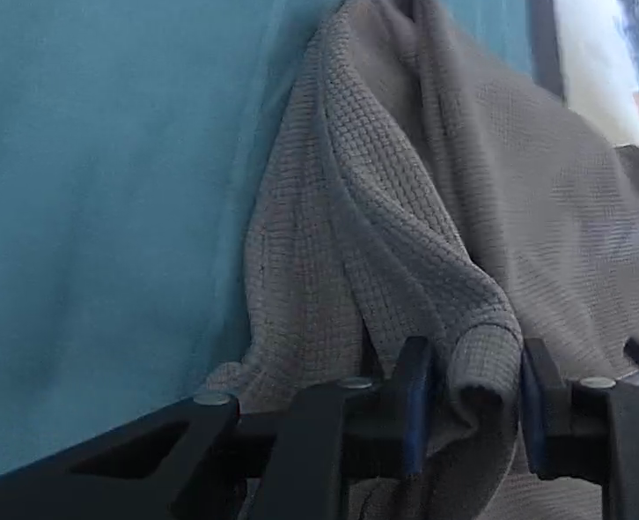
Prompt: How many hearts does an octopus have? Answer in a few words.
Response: Three hearts

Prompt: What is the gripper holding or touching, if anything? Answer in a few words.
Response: A grey textured cloth

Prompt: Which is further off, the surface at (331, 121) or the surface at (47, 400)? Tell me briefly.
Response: The surface at (331, 121).

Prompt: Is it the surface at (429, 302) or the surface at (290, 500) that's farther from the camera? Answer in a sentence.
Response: The surface at (429, 302) is further away.

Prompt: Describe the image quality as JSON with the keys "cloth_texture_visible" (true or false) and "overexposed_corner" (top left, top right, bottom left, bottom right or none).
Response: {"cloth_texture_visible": true, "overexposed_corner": "top right"}

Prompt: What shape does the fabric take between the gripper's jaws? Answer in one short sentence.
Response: It is bunched into a rounded, curled fold.

